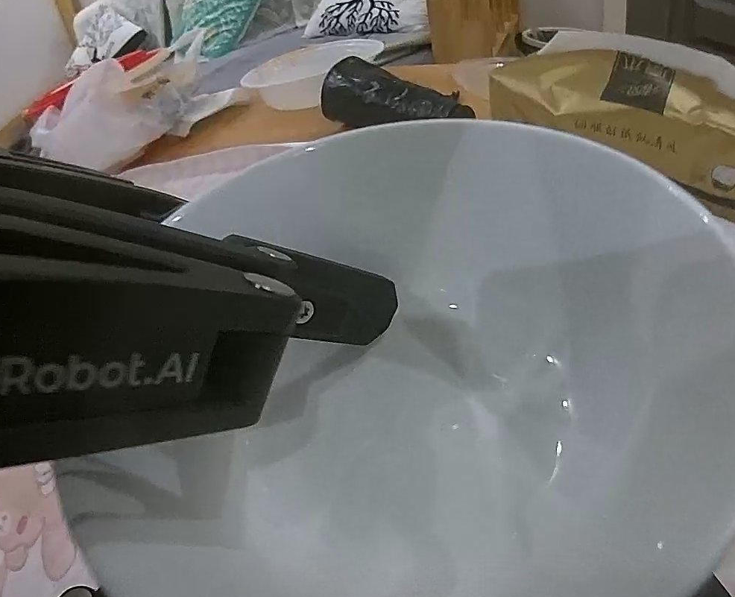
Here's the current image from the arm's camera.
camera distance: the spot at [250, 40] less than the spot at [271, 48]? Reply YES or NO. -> NO
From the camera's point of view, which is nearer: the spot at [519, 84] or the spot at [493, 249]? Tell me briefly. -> The spot at [493, 249], it seems.
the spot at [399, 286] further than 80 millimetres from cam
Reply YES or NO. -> YES
